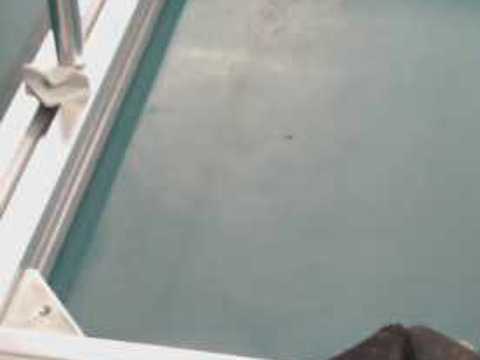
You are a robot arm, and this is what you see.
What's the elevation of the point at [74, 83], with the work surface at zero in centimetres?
3.4

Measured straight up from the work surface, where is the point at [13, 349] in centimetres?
3.1

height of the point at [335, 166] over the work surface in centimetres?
0.0

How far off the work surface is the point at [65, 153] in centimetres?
2.5

